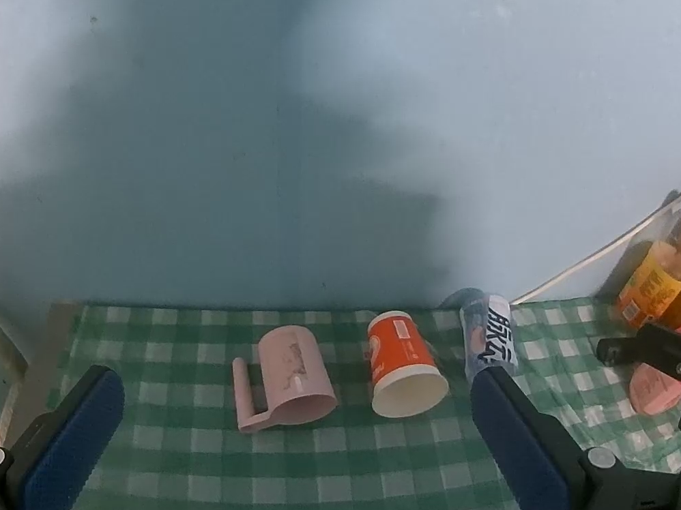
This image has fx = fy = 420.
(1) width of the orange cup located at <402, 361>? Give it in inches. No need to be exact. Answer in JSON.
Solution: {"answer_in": 3}
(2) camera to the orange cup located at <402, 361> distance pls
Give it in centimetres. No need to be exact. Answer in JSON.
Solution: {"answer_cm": 43}
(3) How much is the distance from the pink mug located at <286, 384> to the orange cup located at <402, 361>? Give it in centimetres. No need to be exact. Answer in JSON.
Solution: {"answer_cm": 13}
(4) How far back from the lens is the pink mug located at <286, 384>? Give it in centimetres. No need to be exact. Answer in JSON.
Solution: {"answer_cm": 42}
